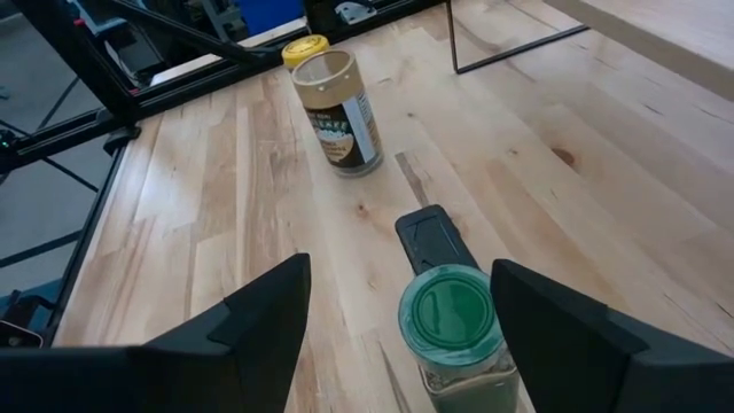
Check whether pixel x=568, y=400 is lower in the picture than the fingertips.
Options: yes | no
yes

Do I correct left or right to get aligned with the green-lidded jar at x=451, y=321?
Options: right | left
right

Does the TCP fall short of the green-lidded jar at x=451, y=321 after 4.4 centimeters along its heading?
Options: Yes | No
No

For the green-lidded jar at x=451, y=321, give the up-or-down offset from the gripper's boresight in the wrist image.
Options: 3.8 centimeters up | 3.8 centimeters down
3.8 centimeters down

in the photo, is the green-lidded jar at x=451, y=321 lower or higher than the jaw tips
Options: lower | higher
lower

